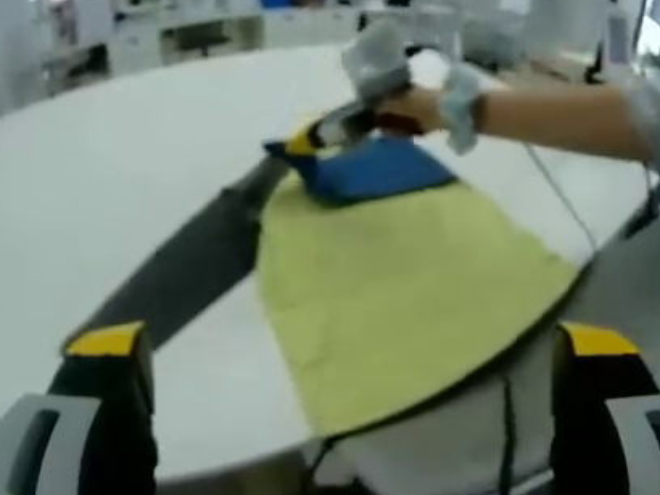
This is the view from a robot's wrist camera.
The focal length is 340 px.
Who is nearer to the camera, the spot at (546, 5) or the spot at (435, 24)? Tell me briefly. The spot at (435, 24) is closer to the camera.
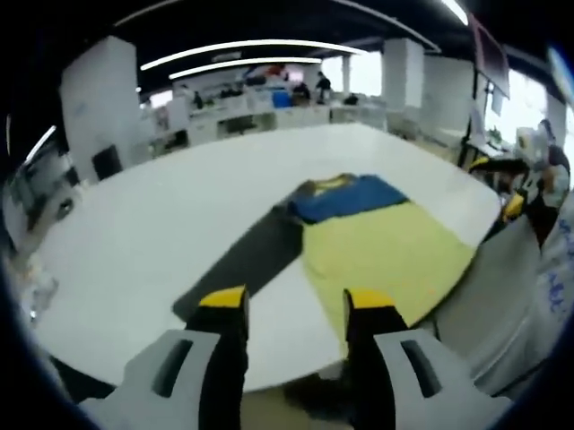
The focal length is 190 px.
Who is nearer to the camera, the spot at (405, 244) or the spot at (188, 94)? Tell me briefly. The spot at (405, 244) is closer to the camera.
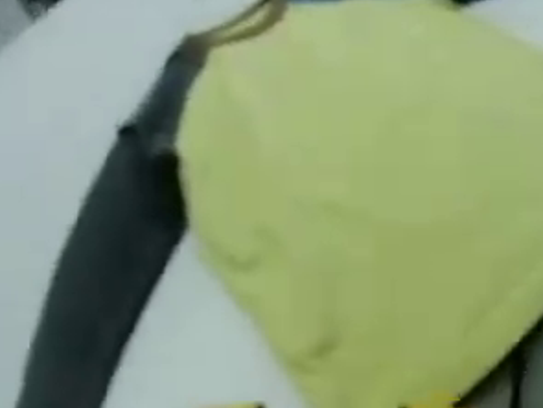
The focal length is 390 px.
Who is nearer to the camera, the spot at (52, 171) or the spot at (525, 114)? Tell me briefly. The spot at (525, 114) is closer to the camera.
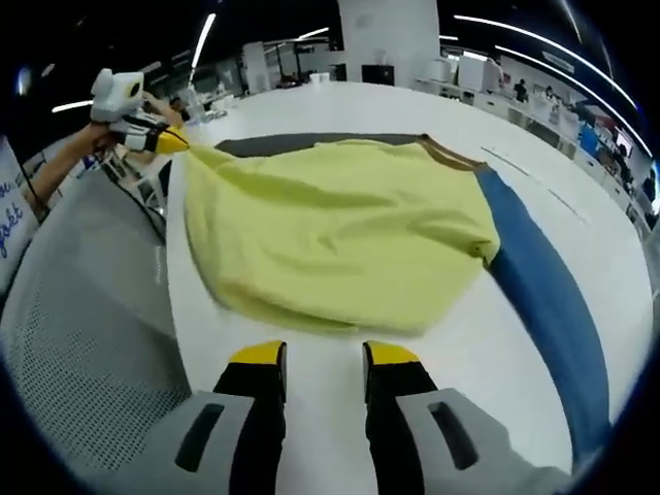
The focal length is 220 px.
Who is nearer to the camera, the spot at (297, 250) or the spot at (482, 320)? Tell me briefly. The spot at (482, 320) is closer to the camera.
